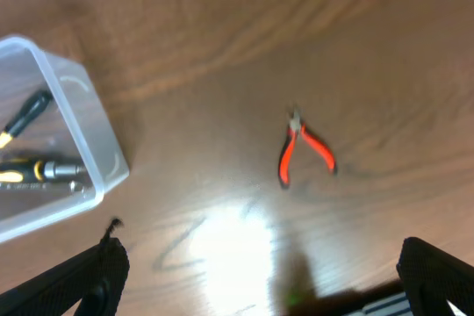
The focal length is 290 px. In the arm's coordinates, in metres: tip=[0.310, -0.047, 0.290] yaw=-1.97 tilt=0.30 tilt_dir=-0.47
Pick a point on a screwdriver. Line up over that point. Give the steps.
Screwdriver: pixel (16, 170)
Spot straight below the gripper: (257, 154)
Offset right in the image: about -0.304 m
Offset up in the image: about -0.015 m
Image right, in the arm's axes = (cos(yaw), sin(yaw)) = (cos(-1.97), sin(-1.97)) = (-0.389, -0.921)
Image up, in the arm's axes = (-sin(yaw), cos(yaw)) = (0.921, -0.389)
Move = offset right * image right + offset up * image up = -0.304 * (-0.389, -0.921) + (-0.015) * (0.921, -0.389) = (0.104, 0.286) m
Goal = tip + move = (0.310, -0.047) + (0.104, 0.286) = (0.414, 0.239) m
Distance to move = sqrt(0.104^2 + 0.286^2) = 0.304 m
Lined up to begin with (within 0.02 m)? 0.304 >= 0.02, so no
